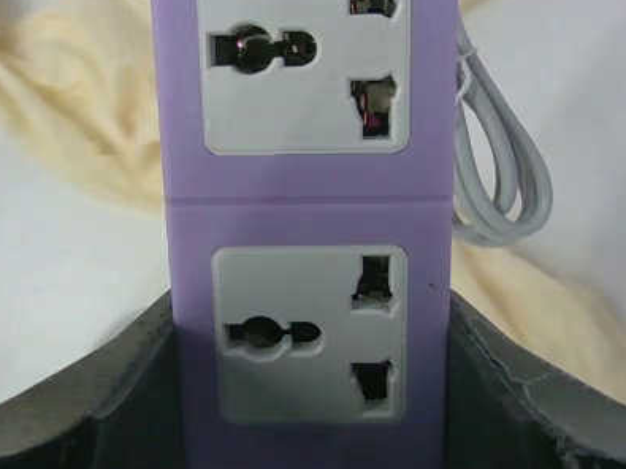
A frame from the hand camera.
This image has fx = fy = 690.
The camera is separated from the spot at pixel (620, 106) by 45.4 cm.
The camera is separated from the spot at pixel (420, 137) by 10.8 cm.
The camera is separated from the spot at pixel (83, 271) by 54.0 cm.
